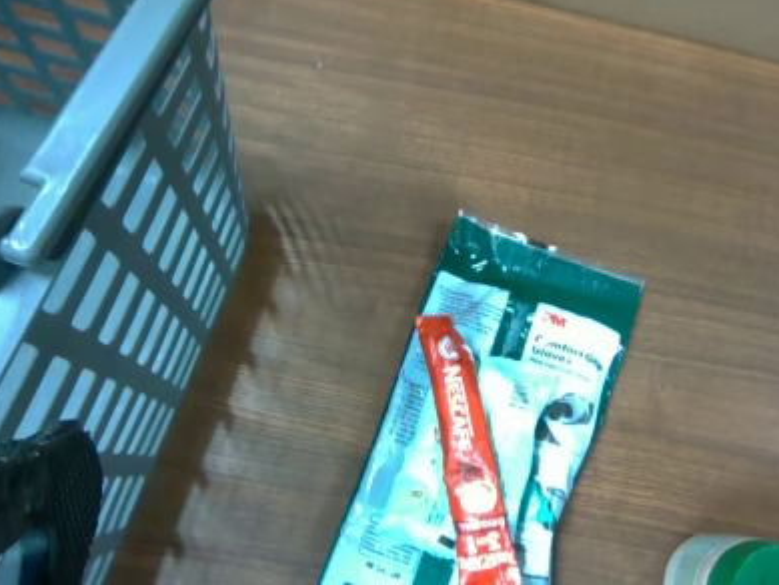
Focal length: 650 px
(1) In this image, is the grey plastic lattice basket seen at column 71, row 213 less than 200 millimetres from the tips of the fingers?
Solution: Yes
